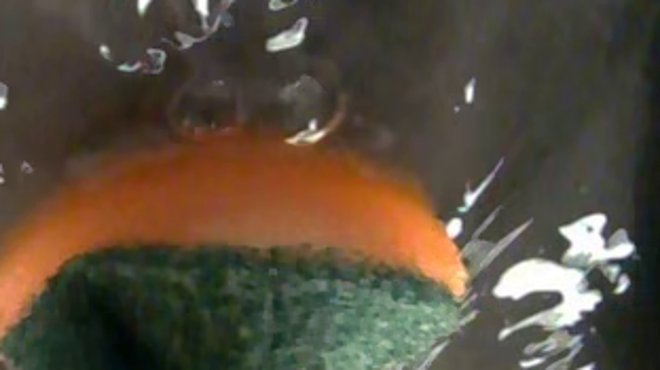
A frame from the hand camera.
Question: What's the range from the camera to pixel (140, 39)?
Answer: Roughly 7cm from the viewpoint.

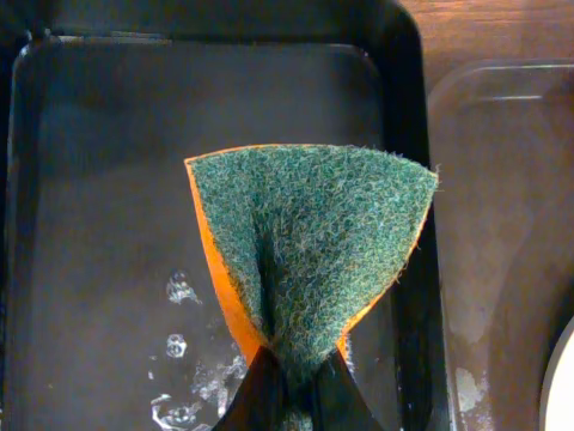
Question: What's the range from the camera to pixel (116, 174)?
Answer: Roughly 19cm from the viewpoint.

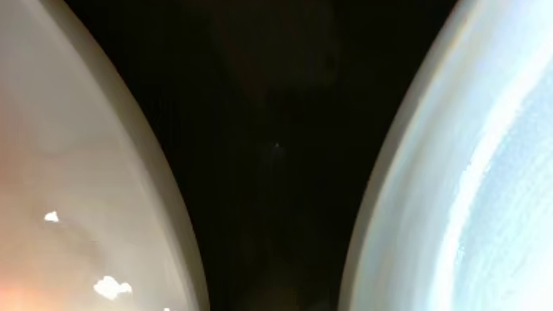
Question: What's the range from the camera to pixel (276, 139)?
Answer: Roughly 8cm from the viewpoint.

